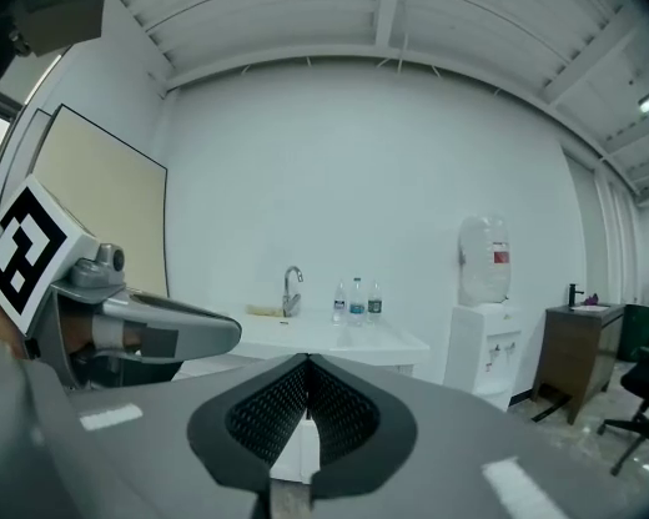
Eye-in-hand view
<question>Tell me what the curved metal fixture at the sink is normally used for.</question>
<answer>Dispensing running water</answer>
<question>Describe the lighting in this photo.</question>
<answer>The room is brightly and fairly evenly lit.</answer>
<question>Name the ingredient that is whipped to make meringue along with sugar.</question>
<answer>Egg whites</answer>
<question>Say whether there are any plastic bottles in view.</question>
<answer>Yes, there are plastic bottles in view.</answer>
<question>The point at (x=345, y=339) — depth in metres? No need to be exact.</question>
<answer>around 0.58 m</answer>
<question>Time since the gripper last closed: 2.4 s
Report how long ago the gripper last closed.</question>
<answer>The gripper last closed 2.4 s ago.</answer>
